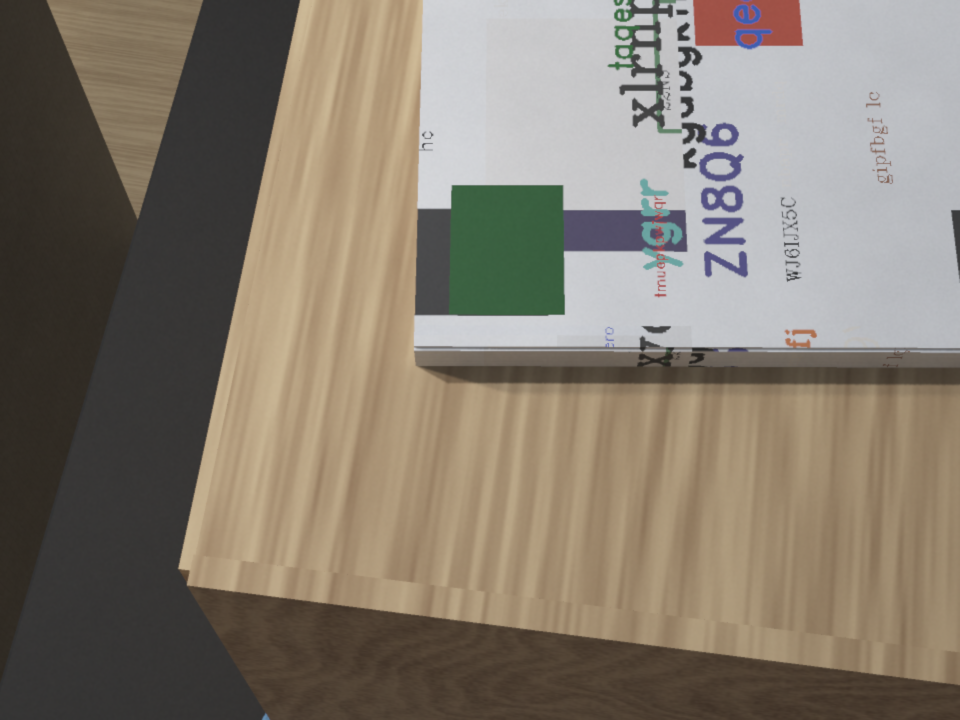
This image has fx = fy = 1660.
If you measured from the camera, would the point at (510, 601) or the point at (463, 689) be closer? point at (510, 601)
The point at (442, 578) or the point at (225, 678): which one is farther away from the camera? point at (225, 678)
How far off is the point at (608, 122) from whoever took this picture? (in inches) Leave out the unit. 20.5
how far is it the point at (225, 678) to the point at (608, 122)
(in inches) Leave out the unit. 17.4
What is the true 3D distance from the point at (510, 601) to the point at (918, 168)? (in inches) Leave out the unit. 7.3
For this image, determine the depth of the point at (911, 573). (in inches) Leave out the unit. 18.6
